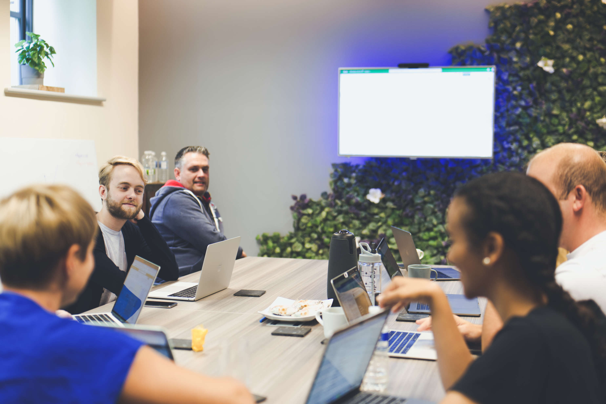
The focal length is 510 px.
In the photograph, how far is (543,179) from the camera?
1.52 metres

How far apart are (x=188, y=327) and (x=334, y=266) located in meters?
0.54

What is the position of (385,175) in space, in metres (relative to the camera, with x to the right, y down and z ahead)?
(0.67, -0.22, 4.08)

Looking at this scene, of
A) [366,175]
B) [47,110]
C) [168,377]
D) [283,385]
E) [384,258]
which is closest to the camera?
[168,377]

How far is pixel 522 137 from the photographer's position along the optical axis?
12.5ft

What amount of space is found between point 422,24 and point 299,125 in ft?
4.16

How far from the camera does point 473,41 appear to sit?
3.88m

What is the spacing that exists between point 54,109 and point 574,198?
3335 millimetres

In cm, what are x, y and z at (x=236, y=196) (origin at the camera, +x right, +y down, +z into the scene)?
(-59, -5, 448)

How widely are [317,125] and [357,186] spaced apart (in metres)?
0.61

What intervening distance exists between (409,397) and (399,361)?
0.23 m

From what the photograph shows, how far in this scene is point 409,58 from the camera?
13.2 ft

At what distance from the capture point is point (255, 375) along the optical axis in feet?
4.11

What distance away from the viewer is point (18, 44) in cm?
339

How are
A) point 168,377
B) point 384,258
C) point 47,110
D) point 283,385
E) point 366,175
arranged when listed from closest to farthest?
point 168,377 → point 283,385 → point 384,258 → point 47,110 → point 366,175

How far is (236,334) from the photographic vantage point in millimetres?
1572

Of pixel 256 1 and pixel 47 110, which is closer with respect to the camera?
pixel 47 110

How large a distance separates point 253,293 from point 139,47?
132 inches

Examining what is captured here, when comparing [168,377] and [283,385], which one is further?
[283,385]

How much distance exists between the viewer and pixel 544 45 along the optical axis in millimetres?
3742

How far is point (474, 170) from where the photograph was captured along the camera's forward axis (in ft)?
12.9

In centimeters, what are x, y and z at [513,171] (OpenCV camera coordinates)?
(38, -5, 90)

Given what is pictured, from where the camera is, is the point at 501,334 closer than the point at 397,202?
Yes
